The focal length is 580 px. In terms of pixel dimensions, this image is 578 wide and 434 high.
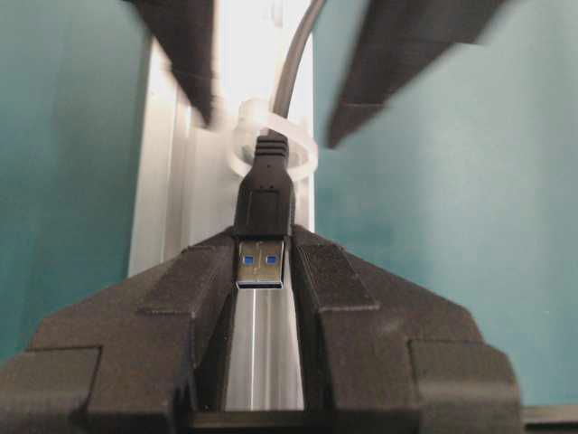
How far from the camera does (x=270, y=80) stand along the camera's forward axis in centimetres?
21.5

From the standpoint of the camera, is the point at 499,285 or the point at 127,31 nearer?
the point at 499,285

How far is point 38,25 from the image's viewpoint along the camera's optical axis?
24.1cm

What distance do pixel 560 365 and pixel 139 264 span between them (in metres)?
0.150

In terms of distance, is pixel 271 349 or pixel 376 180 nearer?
pixel 271 349

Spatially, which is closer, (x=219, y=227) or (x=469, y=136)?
(x=219, y=227)

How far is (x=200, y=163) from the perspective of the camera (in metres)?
0.206

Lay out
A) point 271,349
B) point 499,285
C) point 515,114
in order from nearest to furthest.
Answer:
point 271,349
point 499,285
point 515,114

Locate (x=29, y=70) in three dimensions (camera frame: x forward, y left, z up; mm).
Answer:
(234, 101, 58)

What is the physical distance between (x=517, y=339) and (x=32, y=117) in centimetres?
20.1

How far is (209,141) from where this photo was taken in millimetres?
208

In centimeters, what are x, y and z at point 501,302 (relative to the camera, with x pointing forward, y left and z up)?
(20.7, -8.1, -3.2)

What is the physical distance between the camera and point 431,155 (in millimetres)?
225

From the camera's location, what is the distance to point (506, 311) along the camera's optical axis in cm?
20.6

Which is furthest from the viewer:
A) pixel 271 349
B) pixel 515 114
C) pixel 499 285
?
pixel 515 114

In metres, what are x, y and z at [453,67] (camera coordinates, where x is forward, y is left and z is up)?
(0.238, -0.073, 0.060)

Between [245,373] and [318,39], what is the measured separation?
138 mm

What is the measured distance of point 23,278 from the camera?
20.6 cm

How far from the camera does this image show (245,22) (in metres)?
0.221

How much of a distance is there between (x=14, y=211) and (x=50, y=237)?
1.8 cm

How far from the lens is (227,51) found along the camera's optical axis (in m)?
0.217
